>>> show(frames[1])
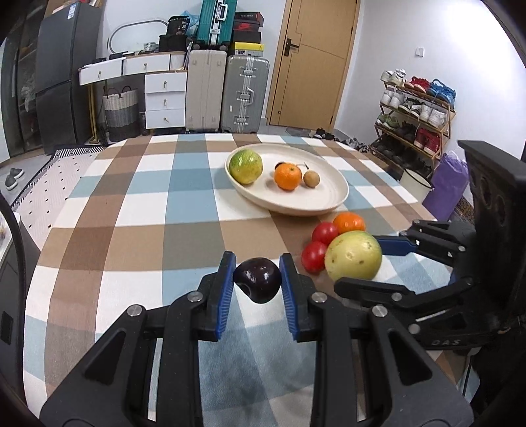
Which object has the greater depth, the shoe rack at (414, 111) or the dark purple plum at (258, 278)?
the shoe rack

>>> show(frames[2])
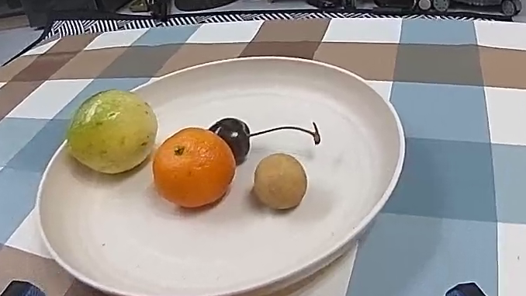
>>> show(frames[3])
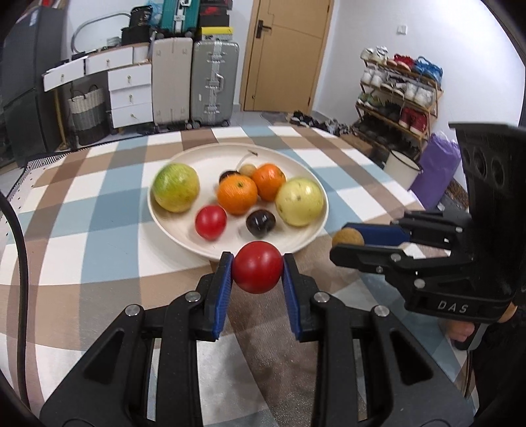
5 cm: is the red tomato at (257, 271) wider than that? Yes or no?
no

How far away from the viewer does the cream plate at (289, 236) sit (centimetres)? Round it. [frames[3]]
20 cm

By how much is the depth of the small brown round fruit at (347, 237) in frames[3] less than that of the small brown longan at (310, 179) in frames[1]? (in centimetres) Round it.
17 cm

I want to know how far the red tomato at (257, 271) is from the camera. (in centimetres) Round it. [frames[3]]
10 cm

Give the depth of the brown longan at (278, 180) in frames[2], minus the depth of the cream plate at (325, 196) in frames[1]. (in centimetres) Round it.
-9 cm

